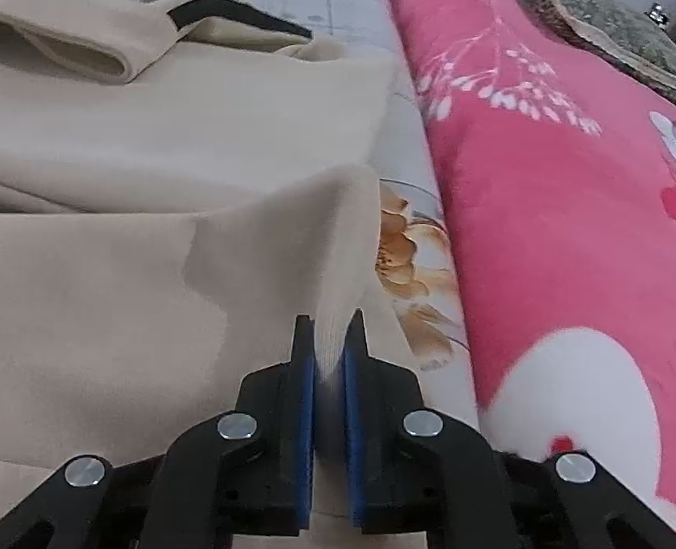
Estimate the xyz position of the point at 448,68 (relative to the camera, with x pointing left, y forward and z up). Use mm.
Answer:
(-95, 385, 172)

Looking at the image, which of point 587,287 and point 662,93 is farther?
point 662,93

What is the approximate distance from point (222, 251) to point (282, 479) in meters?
0.097

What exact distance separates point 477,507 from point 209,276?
114mm

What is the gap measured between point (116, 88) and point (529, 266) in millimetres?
241

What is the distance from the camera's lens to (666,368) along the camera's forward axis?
226 mm

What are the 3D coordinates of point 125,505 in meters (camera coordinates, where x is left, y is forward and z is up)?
(0.031, 0.064, -0.036)

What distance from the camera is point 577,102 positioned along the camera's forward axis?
1.373ft

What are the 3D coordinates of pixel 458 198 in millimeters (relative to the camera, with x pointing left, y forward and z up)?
(-74, 296, 46)

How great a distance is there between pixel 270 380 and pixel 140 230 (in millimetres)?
92

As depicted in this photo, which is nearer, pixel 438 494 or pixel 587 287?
pixel 438 494

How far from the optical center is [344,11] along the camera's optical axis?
0.411 m

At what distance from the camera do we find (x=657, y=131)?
0.517m

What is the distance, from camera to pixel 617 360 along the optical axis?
0.712 ft

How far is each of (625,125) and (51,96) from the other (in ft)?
1.723

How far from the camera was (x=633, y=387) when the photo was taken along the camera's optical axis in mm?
210

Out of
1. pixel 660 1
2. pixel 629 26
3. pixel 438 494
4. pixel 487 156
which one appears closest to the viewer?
pixel 438 494

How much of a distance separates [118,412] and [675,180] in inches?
20.58

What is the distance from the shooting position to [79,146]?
0.191m

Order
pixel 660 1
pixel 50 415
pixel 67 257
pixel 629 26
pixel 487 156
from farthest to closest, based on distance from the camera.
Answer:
pixel 660 1 → pixel 629 26 → pixel 487 156 → pixel 67 257 → pixel 50 415

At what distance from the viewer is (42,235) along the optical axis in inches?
6.07

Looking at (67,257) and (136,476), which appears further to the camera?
(67,257)

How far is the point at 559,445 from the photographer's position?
190mm
